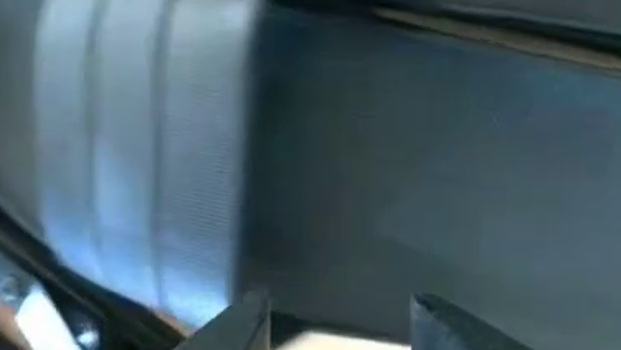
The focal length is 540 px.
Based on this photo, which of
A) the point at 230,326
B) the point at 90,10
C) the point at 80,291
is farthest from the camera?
the point at 80,291

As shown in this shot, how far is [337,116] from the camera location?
0.569 feet

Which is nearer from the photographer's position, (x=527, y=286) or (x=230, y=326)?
(x=230, y=326)

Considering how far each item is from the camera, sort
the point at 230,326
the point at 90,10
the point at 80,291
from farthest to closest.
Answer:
the point at 80,291 > the point at 90,10 > the point at 230,326

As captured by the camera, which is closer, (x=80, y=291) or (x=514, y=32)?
(x=514, y=32)

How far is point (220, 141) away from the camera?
150 millimetres

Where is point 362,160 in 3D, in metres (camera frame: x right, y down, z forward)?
(0.017, -0.004, 0.174)

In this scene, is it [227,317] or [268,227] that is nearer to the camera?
[227,317]

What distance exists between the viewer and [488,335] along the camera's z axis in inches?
3.18

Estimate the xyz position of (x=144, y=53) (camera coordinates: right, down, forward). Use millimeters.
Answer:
(-47, -34, 153)

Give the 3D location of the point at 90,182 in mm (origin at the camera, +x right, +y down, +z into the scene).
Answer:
(-69, 2, 165)

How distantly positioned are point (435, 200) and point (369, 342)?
0.186ft

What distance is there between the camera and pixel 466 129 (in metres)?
0.16

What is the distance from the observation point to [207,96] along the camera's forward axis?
149 mm

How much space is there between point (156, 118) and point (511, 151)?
4.12 inches

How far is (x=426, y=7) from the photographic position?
163 mm

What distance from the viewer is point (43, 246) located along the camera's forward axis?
196mm

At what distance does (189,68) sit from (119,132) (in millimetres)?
30

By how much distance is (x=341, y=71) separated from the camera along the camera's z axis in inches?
6.76

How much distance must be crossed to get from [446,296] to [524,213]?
0.117ft

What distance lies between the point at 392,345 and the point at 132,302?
0.317 ft

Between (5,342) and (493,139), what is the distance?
20.6 centimetres

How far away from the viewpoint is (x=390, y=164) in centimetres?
17.2
